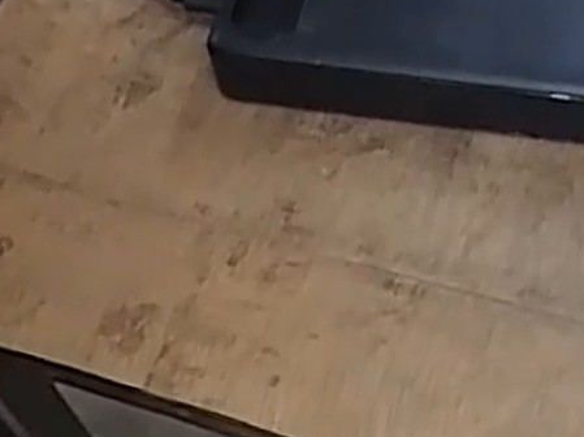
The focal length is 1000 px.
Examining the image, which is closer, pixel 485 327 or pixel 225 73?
pixel 485 327

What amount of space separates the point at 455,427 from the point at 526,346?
0.100 ft

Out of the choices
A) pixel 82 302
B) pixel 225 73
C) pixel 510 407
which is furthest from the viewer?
pixel 225 73

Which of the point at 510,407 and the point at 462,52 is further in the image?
the point at 462,52

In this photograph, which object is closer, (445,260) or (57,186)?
(445,260)

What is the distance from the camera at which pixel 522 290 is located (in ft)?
0.917

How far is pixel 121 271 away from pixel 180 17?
3.87 inches

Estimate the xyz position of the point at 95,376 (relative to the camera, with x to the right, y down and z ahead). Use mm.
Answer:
(-52, 42, 285)

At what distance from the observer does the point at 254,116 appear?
0.327 m

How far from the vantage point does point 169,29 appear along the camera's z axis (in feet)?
1.147

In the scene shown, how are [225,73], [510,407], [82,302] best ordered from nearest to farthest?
[510,407]
[82,302]
[225,73]

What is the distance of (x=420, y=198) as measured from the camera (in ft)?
0.990

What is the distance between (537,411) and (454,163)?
3.30 inches

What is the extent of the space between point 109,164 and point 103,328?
57 mm

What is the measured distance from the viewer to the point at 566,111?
0.294 m

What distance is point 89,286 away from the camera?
297 millimetres

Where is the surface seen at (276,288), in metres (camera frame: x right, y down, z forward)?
(-0.004, 0.020, 0.291)

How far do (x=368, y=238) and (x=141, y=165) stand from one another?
0.076 meters

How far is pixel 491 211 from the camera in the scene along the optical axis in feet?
0.974

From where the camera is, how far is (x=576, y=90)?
288 mm

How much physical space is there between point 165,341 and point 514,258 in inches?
3.95

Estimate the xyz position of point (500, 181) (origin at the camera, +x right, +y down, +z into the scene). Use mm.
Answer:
(63, -11, 301)

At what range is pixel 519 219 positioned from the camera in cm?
29.4
